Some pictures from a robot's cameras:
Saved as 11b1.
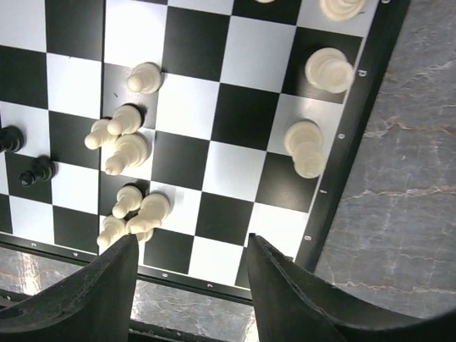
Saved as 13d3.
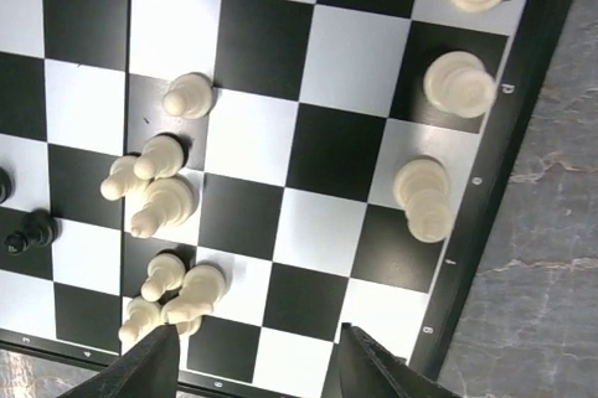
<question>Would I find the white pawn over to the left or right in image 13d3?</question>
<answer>right</answer>
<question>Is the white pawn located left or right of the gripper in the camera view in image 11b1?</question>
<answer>right</answer>
